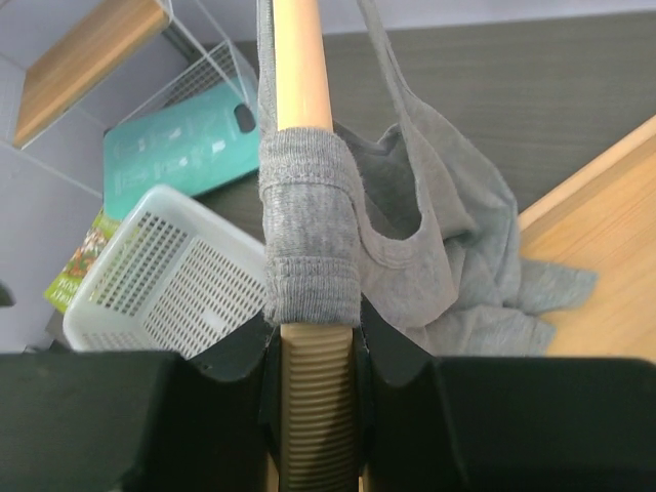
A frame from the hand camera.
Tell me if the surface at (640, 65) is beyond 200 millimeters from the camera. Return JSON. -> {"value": true}
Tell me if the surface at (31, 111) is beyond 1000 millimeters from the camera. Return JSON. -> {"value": false}
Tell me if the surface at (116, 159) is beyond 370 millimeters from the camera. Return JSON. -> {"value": true}
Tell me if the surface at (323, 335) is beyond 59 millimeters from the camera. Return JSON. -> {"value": true}
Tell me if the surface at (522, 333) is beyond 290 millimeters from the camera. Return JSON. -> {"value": true}
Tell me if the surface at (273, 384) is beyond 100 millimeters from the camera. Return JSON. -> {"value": false}
